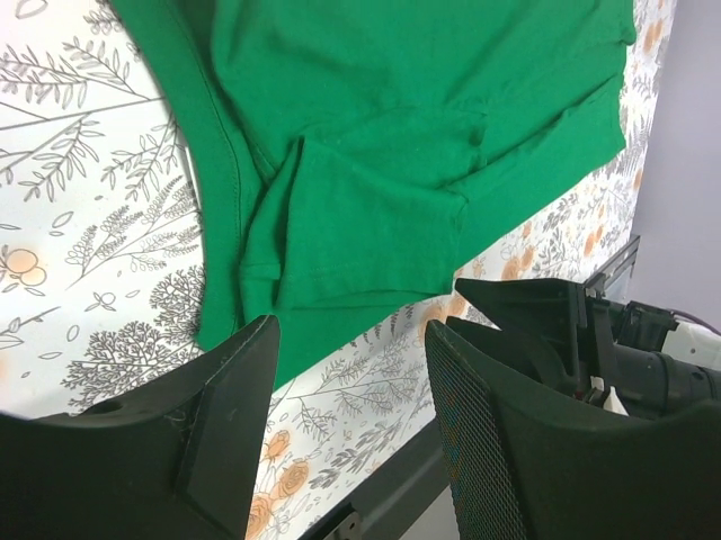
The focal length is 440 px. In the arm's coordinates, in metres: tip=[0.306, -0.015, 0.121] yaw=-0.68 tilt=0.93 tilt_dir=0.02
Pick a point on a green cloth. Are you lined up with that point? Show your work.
Green cloth: at (372, 137)
Spot straight below the gripper: (193, 259)
Offset right in the image ≈ 0.115 m
Offset up in the image ≈ 0.055 m
Image right, in the arm's axes = (cos(yaw), sin(yaw)) = (cos(-0.68), sin(-0.68)) = (0.778, -0.629)
Image up, in the arm's axes = (-sin(yaw), cos(yaw)) = (0.629, 0.778)
Move = offset right × image right + offset up × image up = 0.115 × (0.778, -0.629) + 0.055 × (0.629, 0.778) = (0.124, -0.030) m
Goal = tip + move = (0.306, -0.015) + (0.124, -0.030) = (0.430, -0.045) m
Distance to move = √(0.124² + (-0.030)²) = 0.128 m
Lined up (within 0.02 m)? 0.128 ≥ 0.02, so no
